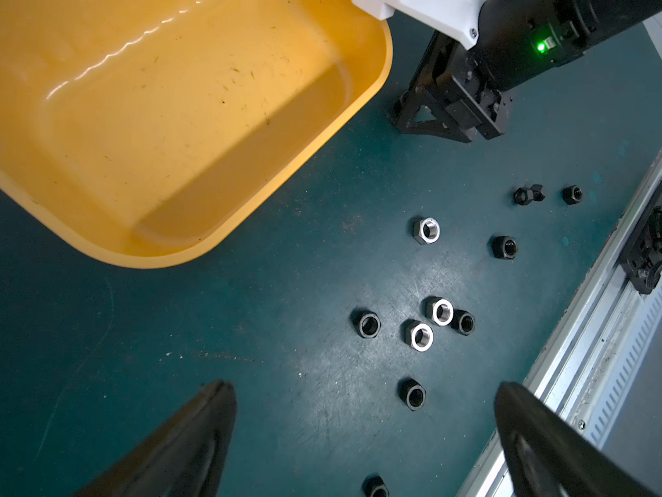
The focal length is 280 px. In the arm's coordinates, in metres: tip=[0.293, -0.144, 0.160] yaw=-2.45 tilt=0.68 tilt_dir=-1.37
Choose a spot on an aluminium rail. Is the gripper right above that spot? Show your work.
Aluminium rail: at (595, 344)
Going straight down, the gripper lands at: (302, 325)
Gap right in the picture ≈ 0.378 m
Gap up in the picture ≈ -0.045 m
Picture right, in the arm's axes = (cos(yaw), sin(yaw)) = (cos(-2.45), sin(-2.45)) = (-0.770, -0.638)
Picture up, in the arm's axes = (-sin(yaw), cos(yaw)) = (0.638, -0.770)
Move = gap right × picture right + gap up × picture up = 0.378 × (-0.770, -0.638) + (-0.045) × (0.638, -0.770) = (-0.320, -0.207) m
Goal = tip + move = (0.293, -0.144) + (-0.320, -0.207) = (-0.027, -0.351) m
Length of the move = √((-0.320)² + (-0.207)²) = 0.381 m
Lined up (within 0.02 m)? 0.381 ≥ 0.02, so no
